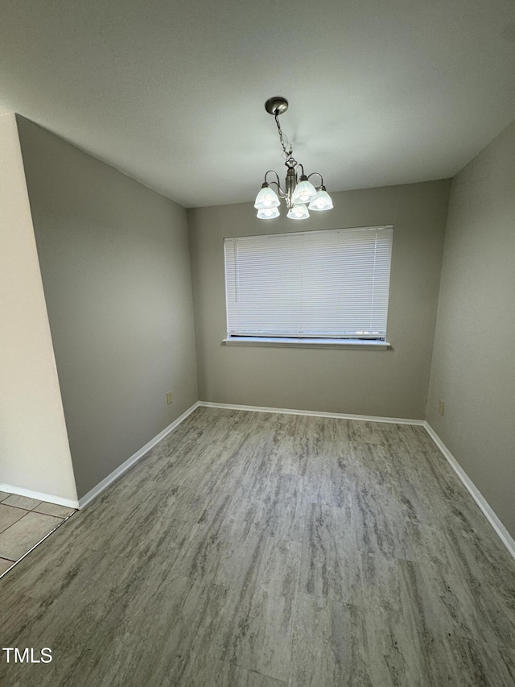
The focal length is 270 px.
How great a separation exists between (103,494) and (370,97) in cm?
302

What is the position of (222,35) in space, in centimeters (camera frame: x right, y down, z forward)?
(-13, -118, 104)

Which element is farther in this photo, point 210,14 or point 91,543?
point 91,543

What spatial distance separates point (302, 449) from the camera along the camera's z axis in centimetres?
255

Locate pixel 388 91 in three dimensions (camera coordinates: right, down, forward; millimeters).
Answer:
(648, -1247, 1337)

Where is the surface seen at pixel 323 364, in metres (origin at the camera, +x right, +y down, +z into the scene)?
(0.74, 0.24, 3.04)

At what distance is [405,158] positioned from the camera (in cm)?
204

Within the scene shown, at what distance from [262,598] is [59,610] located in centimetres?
95

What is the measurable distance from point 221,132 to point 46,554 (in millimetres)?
2694

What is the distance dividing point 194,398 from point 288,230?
228 centimetres

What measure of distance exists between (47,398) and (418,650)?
90.9 inches

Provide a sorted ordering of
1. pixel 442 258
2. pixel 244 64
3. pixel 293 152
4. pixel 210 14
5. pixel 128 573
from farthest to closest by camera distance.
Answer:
pixel 442 258, pixel 293 152, pixel 128 573, pixel 244 64, pixel 210 14

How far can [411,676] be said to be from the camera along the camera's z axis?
103 centimetres

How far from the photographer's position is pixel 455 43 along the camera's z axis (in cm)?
108

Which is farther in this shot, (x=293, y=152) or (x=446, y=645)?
(x=293, y=152)

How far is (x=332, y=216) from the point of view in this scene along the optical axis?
2.74 meters

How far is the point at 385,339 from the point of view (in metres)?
2.86

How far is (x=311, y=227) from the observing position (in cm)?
281

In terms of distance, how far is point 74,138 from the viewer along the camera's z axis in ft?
5.56

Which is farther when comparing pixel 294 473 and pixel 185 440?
pixel 185 440

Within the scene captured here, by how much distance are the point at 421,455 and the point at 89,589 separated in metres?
2.54

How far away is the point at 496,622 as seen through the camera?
1.19 metres

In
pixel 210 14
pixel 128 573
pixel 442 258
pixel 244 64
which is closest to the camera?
pixel 210 14
